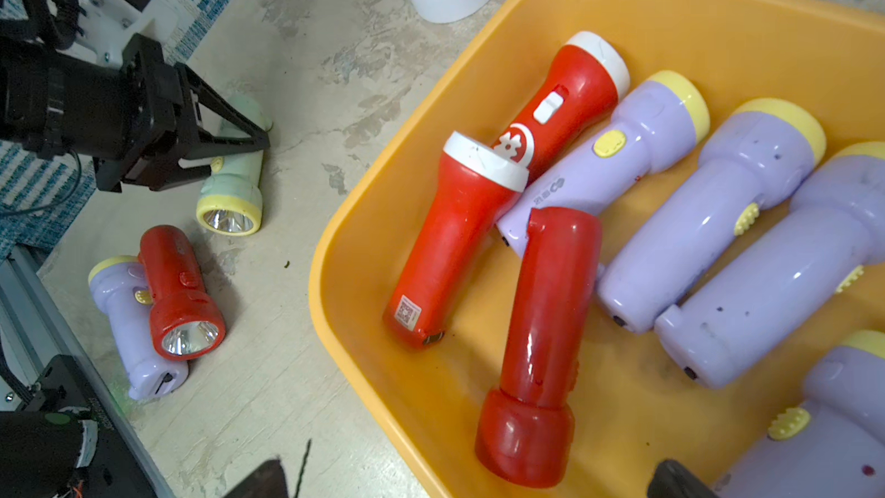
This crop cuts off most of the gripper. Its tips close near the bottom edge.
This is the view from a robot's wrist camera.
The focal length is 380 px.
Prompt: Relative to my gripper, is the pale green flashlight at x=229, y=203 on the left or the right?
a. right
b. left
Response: b.

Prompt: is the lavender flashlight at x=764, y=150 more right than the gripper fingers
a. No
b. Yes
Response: b.

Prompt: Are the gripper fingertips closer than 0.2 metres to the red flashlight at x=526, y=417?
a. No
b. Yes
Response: b.

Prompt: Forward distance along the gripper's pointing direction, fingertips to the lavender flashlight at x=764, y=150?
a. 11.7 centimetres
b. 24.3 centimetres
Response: a.

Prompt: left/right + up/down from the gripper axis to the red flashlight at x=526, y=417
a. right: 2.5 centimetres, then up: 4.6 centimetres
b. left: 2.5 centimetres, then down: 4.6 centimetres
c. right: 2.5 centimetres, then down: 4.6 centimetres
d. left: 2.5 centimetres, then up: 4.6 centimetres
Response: c.

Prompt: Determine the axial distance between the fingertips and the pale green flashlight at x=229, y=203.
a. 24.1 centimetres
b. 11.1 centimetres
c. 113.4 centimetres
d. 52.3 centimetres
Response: a.

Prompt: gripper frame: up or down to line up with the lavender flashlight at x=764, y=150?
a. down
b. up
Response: b.

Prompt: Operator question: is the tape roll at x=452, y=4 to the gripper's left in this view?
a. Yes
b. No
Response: a.

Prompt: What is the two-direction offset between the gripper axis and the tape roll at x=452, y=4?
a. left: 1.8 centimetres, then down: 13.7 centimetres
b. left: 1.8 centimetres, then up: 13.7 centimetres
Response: b.

